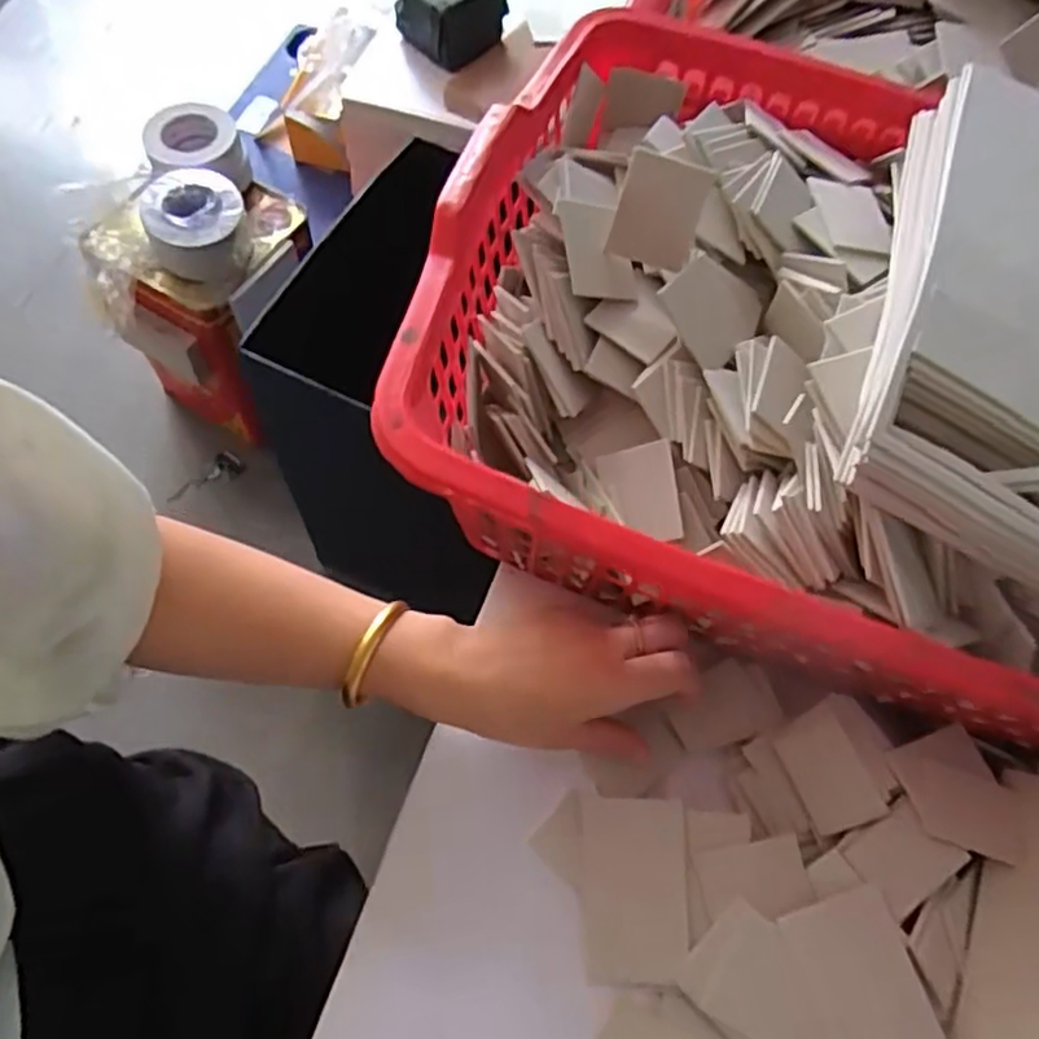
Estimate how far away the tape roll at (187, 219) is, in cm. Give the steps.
Edge pixels: (194, 168), (194, 282)
Physical size ≈ 15.8 cm
Apparent size = 282 − 168 = 114 px
Focal length ≈ 790 px
Depth = focal length × physical size ÷ apparent size = 790 × 15.8 ÷ 114 = 109.5 cm
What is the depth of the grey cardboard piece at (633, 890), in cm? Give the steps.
Edge pixels: (632, 799), (631, 985)
Physical size ≈ 9.8 cm
Apparent size = √((632 − 631)² + (985 − 799)²) = 186 px
Depth = focal length × physical size ÷ apparent size = 790 × 9.8 ÷ 186 = 41.6 cm
